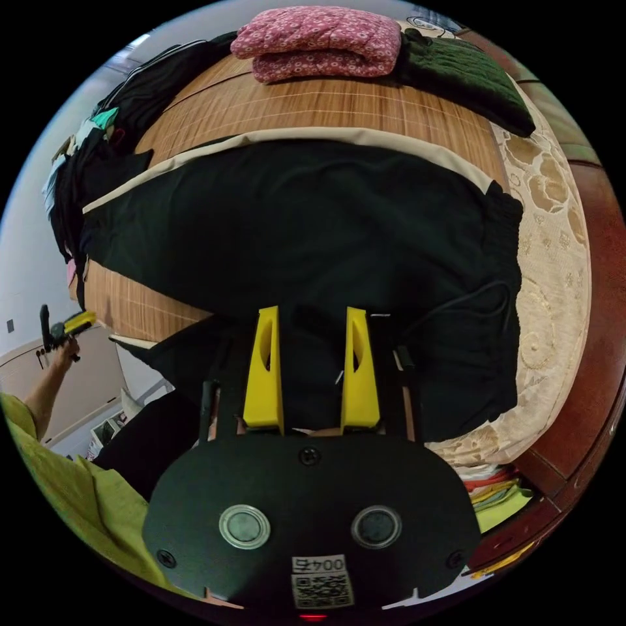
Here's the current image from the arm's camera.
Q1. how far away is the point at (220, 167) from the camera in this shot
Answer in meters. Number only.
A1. 0.242

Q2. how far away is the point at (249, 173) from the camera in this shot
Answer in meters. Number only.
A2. 0.236

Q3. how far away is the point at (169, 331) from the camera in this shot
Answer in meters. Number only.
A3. 0.334

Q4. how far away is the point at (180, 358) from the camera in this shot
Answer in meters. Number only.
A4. 0.315

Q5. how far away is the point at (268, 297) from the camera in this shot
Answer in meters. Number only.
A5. 0.256

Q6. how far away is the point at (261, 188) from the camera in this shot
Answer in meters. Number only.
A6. 0.239

